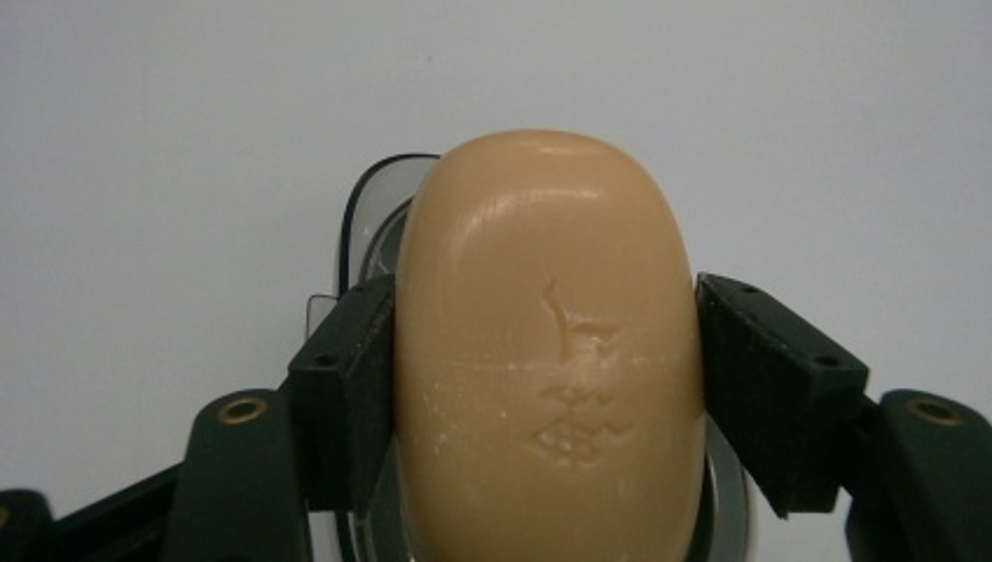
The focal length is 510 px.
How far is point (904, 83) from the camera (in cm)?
25.4
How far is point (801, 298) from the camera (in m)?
0.189
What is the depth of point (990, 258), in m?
0.201
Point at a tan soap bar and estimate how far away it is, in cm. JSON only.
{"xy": [548, 368], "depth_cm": 8.0}
